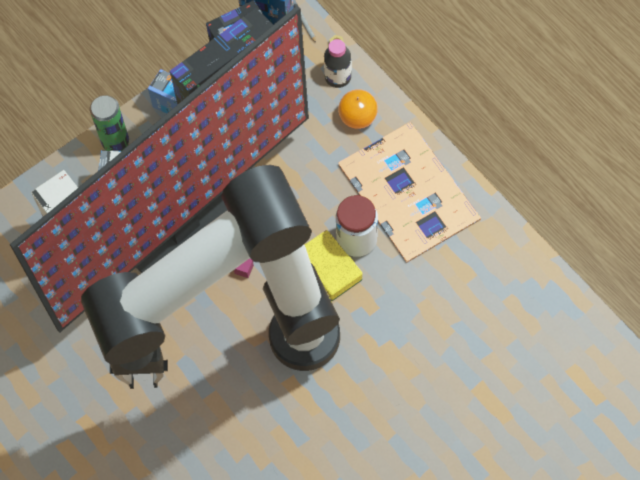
What's the z-distance of the jar near (356, 225) from the camera in cm? Just the number.
253
How far is the book near (409, 191) from me, looking through this camera in cm? Just the number.
267
Could you estimate how far the can near (109, 123) is from the camera in cm? Just the number.
263
Depth to the bottle near (337, 64), please. [cm] Just the number.
270
How much more distant than the surface at (347, 70) is the surface at (160, 31) in cm? Just the number.
90
Distance from camera to the surface at (376, 177): does it exceed 700 cm?
No
